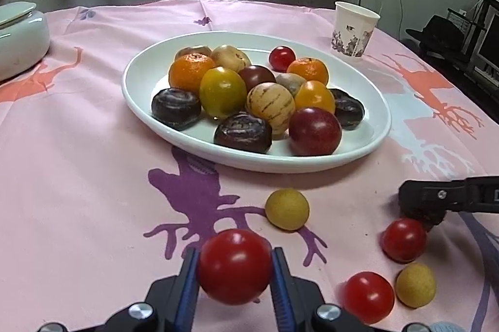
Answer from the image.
On a centred gripper, which side is a bumper pad against the white plate near <145, 75> least needed, right or left? Format: JSON
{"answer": "right"}
Suppose the wrist-camera picture is spun 180 degrees. Of the red tomato near <234, 262> or the small yellow fruit near <286, 205>, which ends up closer to the image's bottom? Format: JSON
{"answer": "the small yellow fruit"}
A card covers exactly one half of the image, right or left. Which half must it be if the part of the white plate near <145, 75> is showing? Format: JSON
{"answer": "right"}
After rotating the image 180 degrees, would the red tomato near <234, 262> be shown higher than the small yellow fruit near <286, 205>? Format: JSON
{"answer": "yes"}
Judging sizes from this photo as if everything were the same distance away, would you underestimate or overestimate the size of the small yellow fruit near <286, 205> relative to the red tomato near <234, 262>? Format: JSON
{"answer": "underestimate"}
